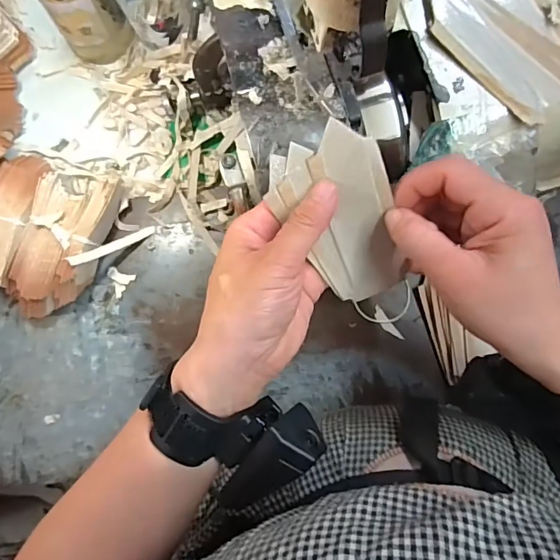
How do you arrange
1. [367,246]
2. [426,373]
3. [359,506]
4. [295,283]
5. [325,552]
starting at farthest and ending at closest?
[426,373]
[367,246]
[295,283]
[359,506]
[325,552]

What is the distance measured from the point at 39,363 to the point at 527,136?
0.446 m

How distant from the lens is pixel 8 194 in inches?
15.77

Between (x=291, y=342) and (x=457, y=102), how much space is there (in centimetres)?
19.2

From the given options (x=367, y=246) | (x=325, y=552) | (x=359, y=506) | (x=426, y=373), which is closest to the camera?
(x=325, y=552)

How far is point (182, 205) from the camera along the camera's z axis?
432 mm

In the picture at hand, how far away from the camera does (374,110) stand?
0.297 metres

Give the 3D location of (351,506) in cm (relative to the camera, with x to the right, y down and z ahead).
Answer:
(3.2, 10.1, 21.5)

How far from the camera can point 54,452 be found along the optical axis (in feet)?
1.396

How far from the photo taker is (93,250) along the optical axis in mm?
400

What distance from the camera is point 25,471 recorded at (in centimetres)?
42.3

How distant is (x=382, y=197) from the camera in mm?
257

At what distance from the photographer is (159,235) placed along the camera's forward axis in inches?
17.07

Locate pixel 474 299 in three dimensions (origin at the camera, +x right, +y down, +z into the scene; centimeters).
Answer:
(9.8, 0.9, 23.5)

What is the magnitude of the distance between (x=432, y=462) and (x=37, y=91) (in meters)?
0.483

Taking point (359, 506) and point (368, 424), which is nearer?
point (359, 506)

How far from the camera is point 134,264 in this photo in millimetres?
433

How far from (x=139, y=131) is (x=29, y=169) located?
0.109 m

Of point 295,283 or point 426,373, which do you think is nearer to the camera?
point 295,283

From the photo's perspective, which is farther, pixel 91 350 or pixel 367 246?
pixel 91 350

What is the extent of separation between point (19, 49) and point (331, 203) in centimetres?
38.0

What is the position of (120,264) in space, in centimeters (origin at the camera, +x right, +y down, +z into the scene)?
(-15.3, -1.6, 43.2)

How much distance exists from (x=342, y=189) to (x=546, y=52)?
0.550ft
